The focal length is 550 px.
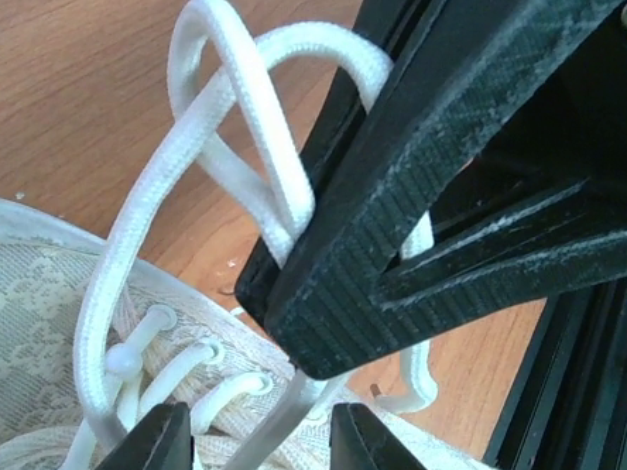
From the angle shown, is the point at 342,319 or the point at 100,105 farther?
the point at 100,105

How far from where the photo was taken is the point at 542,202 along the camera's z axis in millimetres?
95

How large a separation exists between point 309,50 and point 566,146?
0.051 metres

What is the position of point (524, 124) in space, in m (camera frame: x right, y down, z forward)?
(0.040, -0.021, 0.108)

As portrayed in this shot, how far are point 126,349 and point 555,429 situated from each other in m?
0.212

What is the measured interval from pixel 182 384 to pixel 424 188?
89 millimetres

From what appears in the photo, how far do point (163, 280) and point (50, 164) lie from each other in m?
0.087

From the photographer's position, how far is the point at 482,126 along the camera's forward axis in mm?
71

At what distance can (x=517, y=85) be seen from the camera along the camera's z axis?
0.226ft

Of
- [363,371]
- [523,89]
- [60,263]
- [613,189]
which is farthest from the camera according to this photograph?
[363,371]

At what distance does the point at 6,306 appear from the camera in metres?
0.140

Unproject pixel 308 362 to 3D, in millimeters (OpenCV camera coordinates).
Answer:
(-1, 18, 80)

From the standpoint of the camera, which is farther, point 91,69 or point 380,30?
point 91,69

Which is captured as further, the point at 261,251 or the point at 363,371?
the point at 363,371

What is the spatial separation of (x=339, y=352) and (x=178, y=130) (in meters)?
0.040

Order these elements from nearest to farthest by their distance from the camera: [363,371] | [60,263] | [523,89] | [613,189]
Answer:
[523,89]
[613,189]
[60,263]
[363,371]

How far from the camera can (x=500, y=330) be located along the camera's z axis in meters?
0.273

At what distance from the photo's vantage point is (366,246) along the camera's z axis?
0.074 meters

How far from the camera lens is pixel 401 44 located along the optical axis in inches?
3.28

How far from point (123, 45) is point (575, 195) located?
0.221 m

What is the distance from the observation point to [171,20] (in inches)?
10.72

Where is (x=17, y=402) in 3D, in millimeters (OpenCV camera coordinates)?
(-78, 45, 138)

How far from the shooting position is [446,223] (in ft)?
0.316
